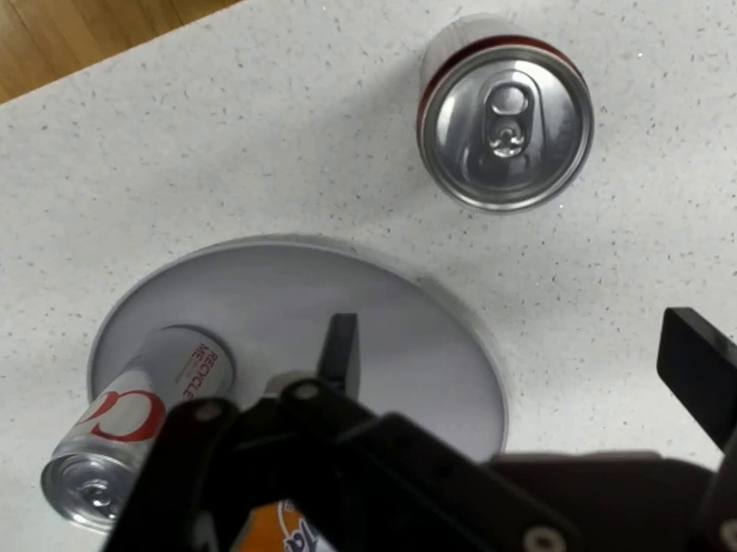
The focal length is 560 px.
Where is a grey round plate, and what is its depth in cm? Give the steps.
Pixel: (257, 290)
Edges: (115, 307), (494, 367)
Span in the image = sqrt((494 - 115)^2 + (367 - 307)^2) = 384 px
Actual span ≈ 22.2 cm
Distance = focal length * actual span / span in the image = 560 * 22.2 / 384 = 32.4 cm
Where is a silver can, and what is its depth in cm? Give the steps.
Pixel: (507, 110)
Edges: (418, 108), (592, 120)
Span in the image = sqrt((592 - 418)^2 + (120 - 108)^2) = 174 px
Actual span ≈ 5.5 cm
Distance = focal length * actual span / span in the image = 560 * 5.5 / 174 = 17.7 cm
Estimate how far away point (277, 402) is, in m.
0.114
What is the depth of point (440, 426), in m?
0.367
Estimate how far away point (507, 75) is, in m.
0.169
